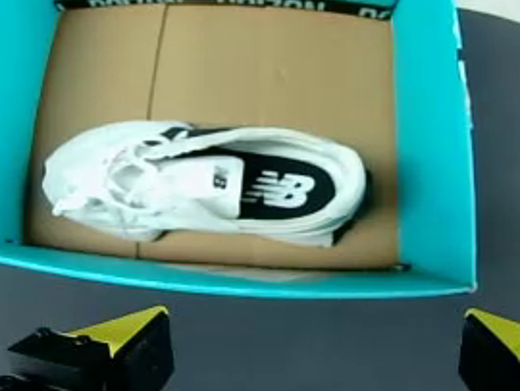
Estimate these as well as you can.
Which way along the image's horizontal axis does the shoebox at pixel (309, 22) need to go to meet the shoe? Reply with left or right. -> left
width of the shoe less than 5.2 centimeters? -> no
In the displayed image, does the shoe lie down or up relative to the shoebox? -> down
